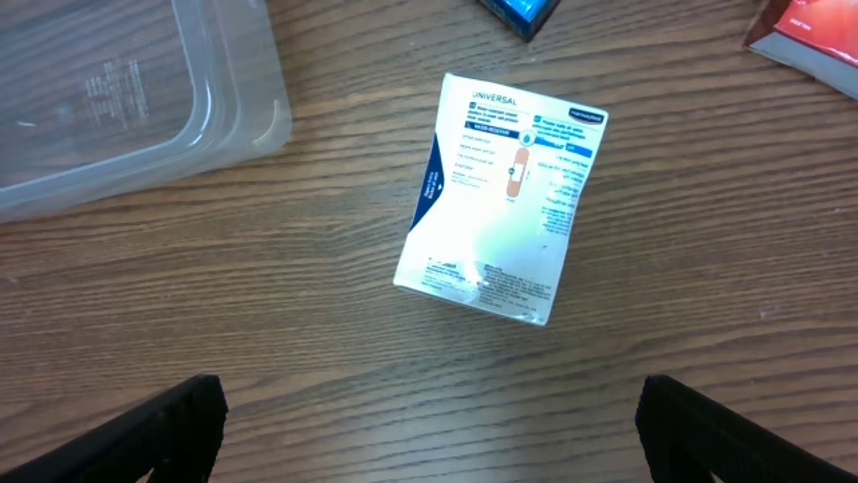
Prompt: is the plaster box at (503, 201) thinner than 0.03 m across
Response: nope

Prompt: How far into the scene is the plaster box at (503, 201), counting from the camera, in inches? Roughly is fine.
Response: 8 in

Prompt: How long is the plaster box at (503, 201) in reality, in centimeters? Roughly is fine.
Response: 11 cm

